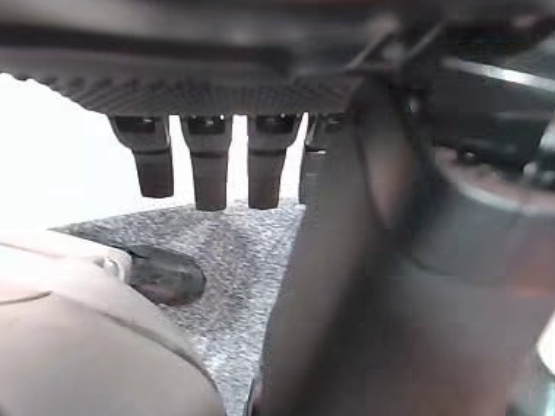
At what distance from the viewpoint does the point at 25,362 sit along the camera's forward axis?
0.192ft

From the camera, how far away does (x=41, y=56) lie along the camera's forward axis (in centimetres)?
6.1

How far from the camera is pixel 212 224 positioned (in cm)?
64.2

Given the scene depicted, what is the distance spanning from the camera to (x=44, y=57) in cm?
6.1

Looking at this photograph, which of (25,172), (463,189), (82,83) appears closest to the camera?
(463,189)

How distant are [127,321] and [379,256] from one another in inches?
2.52

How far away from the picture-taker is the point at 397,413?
6.7 cm

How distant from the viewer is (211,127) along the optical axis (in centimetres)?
13.3

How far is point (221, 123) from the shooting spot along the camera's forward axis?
0.130 meters

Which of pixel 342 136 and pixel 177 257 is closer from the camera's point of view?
pixel 342 136

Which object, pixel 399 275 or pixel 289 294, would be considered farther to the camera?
pixel 289 294

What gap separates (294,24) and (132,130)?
0.292ft

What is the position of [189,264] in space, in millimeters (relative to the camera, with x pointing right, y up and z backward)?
(-123, -81, -605)

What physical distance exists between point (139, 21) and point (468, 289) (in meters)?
0.052

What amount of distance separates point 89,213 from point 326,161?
1.920ft

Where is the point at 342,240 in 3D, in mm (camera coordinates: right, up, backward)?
(9, -5, -64)

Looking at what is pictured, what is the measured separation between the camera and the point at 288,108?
8.4 centimetres

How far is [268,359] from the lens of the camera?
84 mm

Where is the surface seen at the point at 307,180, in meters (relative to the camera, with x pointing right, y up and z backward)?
(0.013, 0.011, -0.191)

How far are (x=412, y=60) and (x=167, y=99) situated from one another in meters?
0.044

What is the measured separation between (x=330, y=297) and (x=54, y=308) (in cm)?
5.2

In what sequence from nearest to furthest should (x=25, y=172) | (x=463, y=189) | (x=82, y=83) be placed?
1. (x=463, y=189)
2. (x=82, y=83)
3. (x=25, y=172)

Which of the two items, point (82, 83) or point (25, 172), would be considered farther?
point (25, 172)
